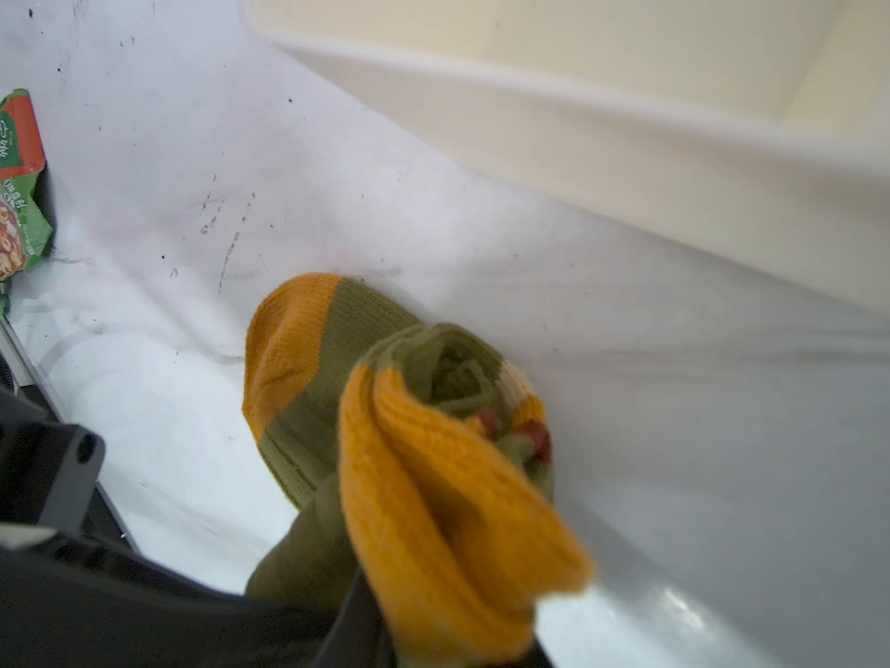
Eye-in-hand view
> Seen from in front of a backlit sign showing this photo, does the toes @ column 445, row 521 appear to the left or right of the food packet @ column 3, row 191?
right
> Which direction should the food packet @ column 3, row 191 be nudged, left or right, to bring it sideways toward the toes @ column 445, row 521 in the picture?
right
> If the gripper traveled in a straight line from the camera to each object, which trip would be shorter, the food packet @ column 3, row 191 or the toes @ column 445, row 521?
the toes
